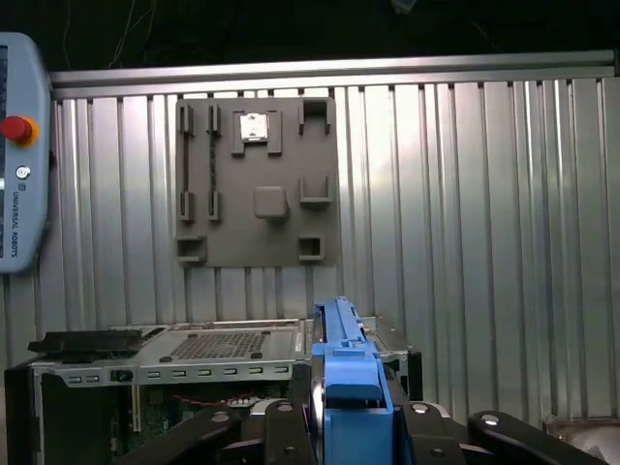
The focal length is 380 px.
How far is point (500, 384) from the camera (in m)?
0.506
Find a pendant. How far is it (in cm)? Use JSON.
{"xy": [19, 156], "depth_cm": 46.3}
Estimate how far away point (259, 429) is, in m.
0.109
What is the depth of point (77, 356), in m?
0.342
